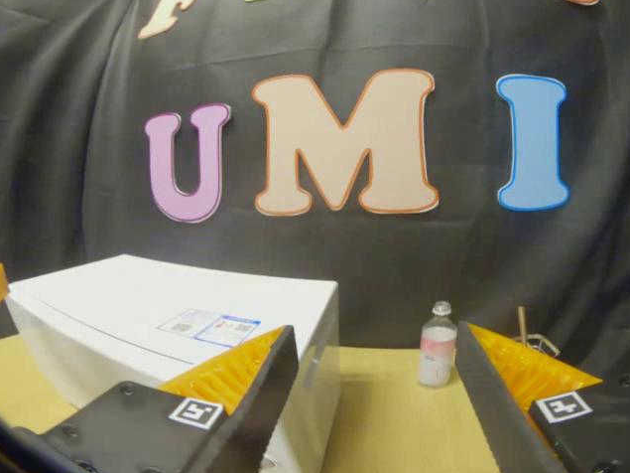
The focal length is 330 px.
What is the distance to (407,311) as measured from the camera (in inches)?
24.15

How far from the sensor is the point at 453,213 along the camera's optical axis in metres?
0.535

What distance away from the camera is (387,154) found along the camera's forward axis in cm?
54.6

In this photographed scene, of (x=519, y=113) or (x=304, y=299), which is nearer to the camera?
(x=304, y=299)

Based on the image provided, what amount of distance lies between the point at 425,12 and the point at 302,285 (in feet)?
2.106

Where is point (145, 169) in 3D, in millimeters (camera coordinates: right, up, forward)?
(-469, 183, 756)

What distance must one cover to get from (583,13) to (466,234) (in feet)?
2.199

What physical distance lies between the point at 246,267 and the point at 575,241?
2.289 feet

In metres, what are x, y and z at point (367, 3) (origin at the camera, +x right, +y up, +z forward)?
(0.087, 0.567, 0.505)

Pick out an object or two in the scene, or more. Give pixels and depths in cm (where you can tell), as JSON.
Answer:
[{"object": "microwave", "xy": [164, 328], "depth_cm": 29.8}, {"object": "small bottle", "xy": [437, 348], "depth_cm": 47.2}, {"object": "table", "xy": [392, 447]}]

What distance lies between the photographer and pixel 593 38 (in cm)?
34.7

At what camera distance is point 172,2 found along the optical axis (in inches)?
26.71

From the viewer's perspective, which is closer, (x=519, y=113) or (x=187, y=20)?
(x=519, y=113)

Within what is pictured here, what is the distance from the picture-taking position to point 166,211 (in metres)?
0.749

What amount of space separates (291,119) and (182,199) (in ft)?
1.136

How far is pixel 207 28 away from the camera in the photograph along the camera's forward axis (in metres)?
0.637

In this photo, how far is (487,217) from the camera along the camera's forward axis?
0.518 meters
